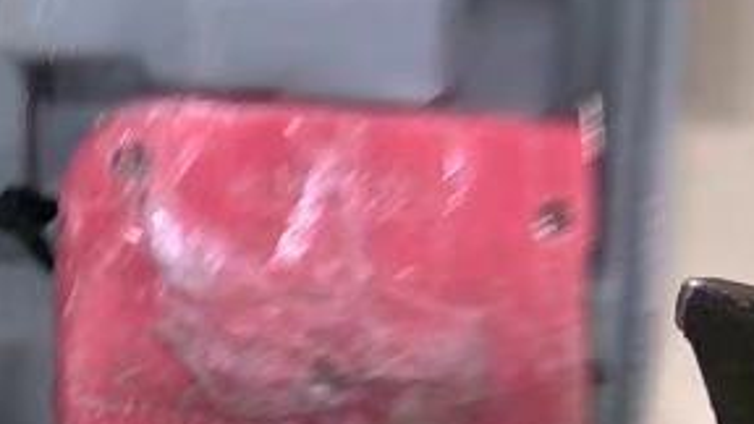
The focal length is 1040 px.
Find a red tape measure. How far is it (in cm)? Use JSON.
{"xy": [325, 378], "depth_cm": 10.9}
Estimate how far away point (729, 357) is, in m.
0.092
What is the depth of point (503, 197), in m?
0.111
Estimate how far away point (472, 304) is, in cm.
11.1
